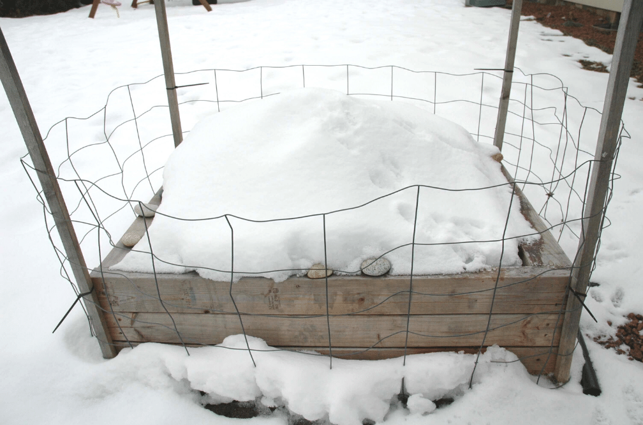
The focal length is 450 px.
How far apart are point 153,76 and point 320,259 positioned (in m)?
3.06

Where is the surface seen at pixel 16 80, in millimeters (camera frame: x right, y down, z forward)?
(-767, -331, 1140)

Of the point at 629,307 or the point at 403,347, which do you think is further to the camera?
the point at 629,307

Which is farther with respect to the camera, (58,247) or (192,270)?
(58,247)

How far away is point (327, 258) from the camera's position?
4.28ft

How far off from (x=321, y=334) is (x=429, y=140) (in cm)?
79

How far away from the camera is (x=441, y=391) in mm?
1322

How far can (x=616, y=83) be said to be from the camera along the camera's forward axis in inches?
42.2

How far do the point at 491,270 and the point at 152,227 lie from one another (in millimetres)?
1028

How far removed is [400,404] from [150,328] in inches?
31.2

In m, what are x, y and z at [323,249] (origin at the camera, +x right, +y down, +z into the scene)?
(0.01, 0.11, 1.30)

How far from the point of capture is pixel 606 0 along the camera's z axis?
15.2ft

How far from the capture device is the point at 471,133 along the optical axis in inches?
109

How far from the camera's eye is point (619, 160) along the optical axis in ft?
8.13

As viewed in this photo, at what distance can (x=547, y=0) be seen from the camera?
574cm

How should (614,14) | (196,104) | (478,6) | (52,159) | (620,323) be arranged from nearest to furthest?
(620,323)
(52,159)
(196,104)
(614,14)
(478,6)

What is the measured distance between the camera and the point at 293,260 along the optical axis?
131 cm

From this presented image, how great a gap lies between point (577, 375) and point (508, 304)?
37 cm

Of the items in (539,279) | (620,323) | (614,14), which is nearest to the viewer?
(539,279)

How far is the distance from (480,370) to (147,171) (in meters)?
2.05

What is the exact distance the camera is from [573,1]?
534 centimetres

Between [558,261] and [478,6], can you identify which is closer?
[558,261]

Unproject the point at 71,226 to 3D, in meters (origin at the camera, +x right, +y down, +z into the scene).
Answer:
(-0.73, 0.04, 1.32)
